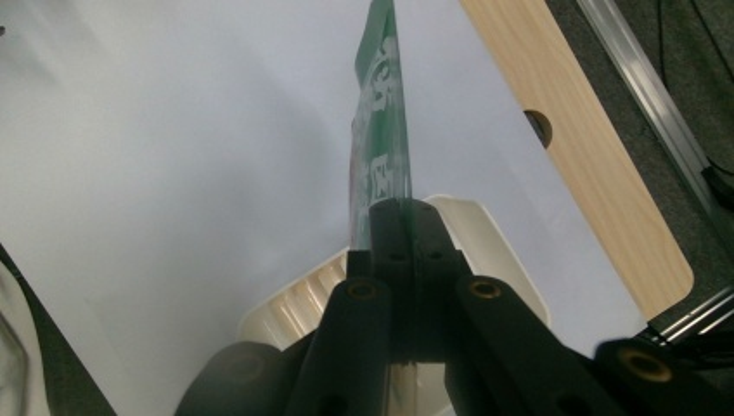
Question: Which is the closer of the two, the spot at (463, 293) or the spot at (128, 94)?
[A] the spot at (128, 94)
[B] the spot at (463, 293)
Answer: B

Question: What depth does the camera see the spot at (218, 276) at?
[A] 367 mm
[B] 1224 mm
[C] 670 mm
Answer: A

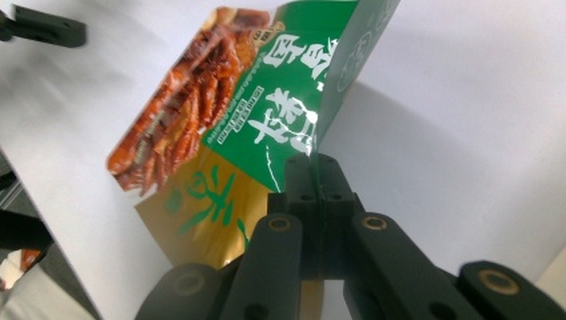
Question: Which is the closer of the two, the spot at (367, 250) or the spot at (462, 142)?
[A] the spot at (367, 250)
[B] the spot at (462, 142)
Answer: A

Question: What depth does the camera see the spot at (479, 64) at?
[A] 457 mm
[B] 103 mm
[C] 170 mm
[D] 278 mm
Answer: C

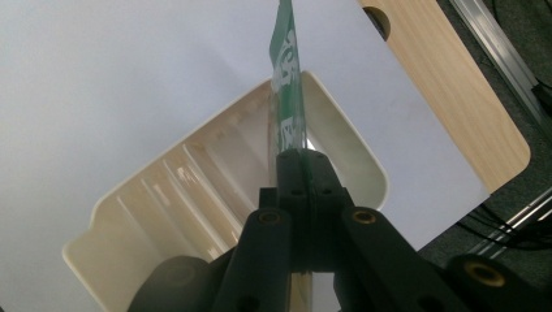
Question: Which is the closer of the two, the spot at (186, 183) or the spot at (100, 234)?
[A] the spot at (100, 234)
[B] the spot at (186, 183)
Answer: A

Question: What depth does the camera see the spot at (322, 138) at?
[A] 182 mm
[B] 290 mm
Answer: B

